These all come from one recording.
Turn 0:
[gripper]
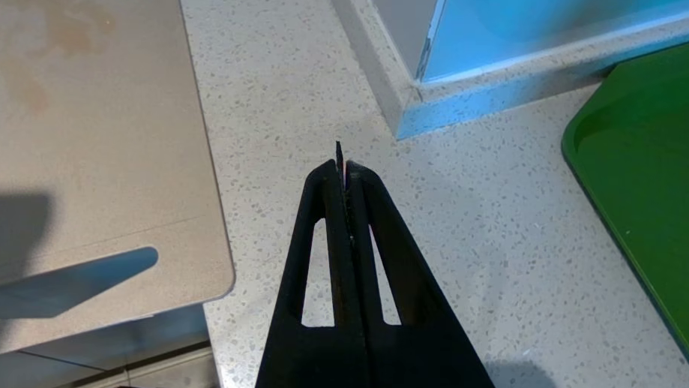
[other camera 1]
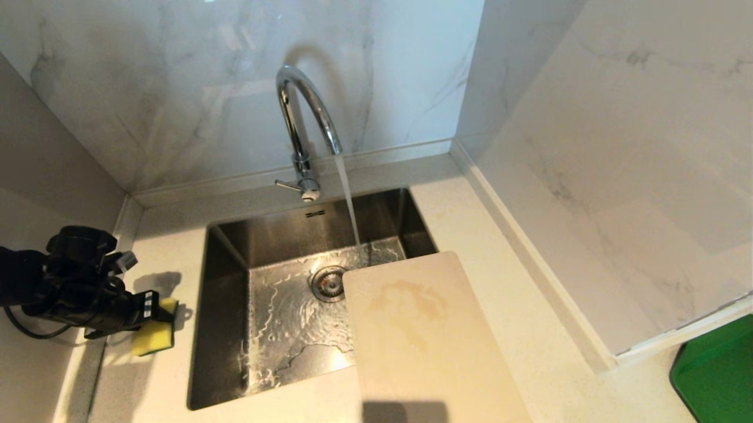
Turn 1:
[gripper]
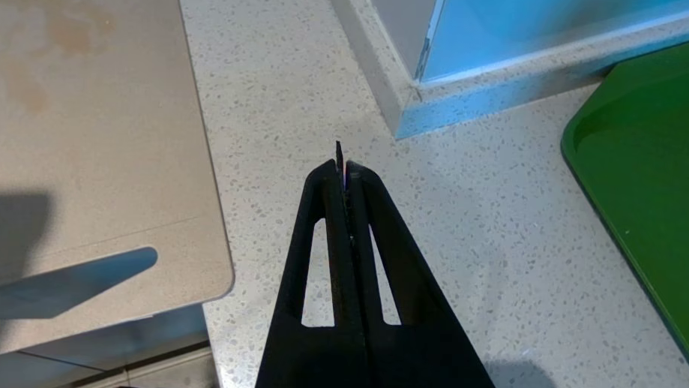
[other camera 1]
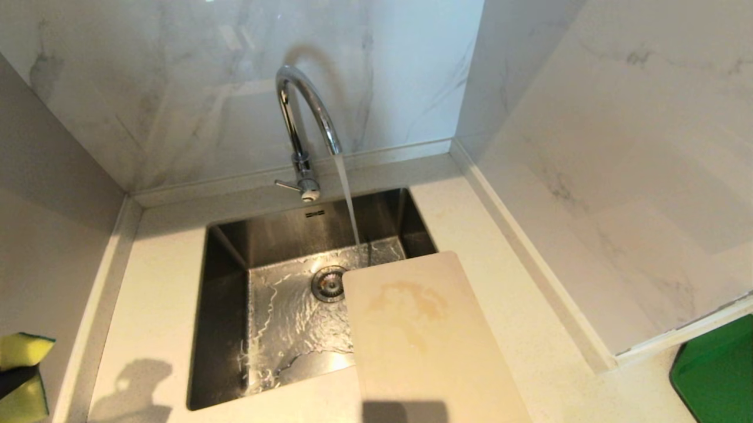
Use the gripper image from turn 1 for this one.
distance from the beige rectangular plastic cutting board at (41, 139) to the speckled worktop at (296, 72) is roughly 22 cm
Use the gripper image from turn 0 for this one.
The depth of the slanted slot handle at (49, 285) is 33 cm.
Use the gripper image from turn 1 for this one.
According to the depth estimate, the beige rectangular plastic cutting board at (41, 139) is 37 cm from the camera.
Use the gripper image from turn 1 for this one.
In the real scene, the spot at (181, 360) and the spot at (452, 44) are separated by 100 cm, point to point.
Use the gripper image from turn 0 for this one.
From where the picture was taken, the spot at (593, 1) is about 33 cm away.
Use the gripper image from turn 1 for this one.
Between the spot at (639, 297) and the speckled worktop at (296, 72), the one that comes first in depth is the spot at (639, 297).
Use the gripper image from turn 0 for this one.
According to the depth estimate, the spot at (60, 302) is 32 cm from the camera.
